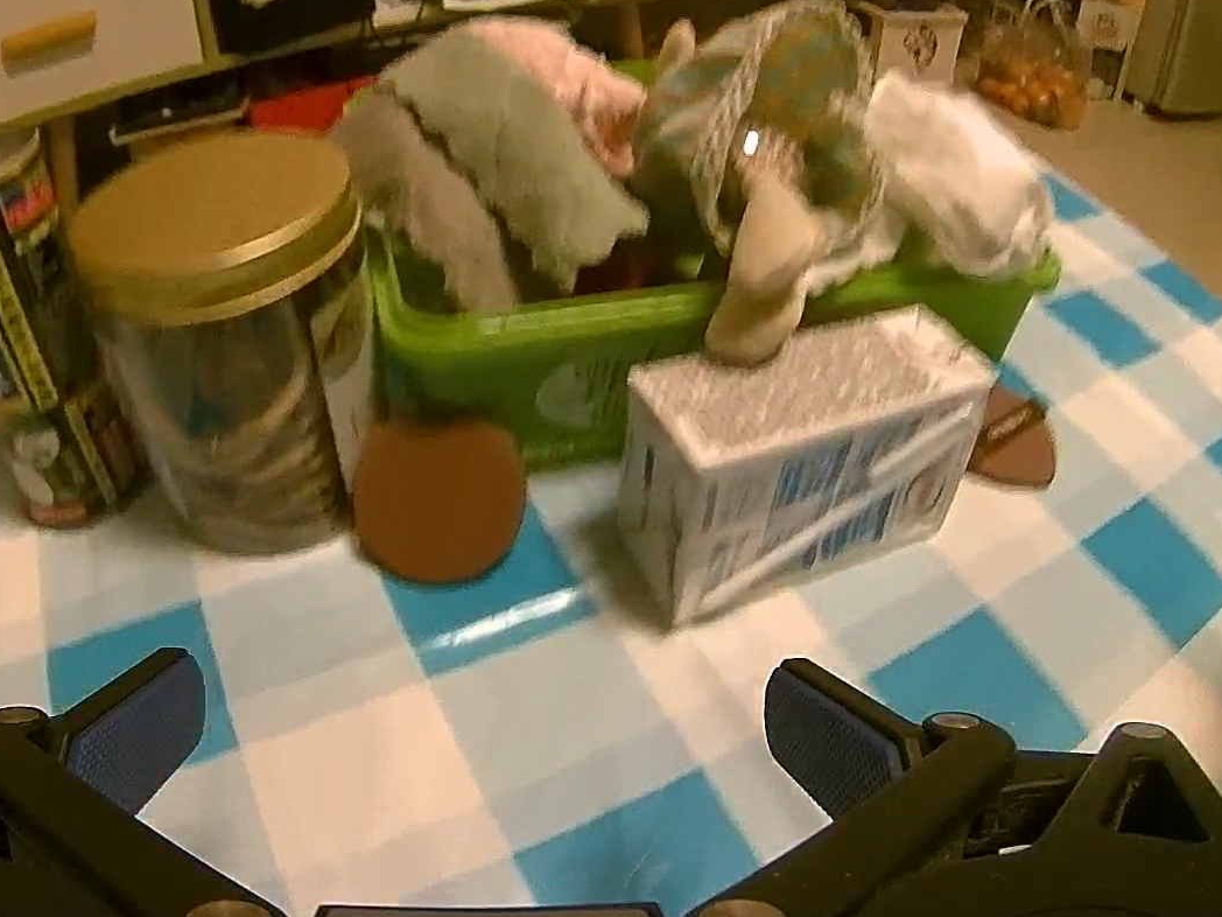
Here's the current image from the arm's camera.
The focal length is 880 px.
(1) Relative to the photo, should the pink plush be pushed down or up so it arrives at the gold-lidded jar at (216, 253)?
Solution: down
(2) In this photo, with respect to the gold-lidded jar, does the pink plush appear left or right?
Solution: right
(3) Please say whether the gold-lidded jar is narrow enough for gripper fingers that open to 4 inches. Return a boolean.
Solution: True
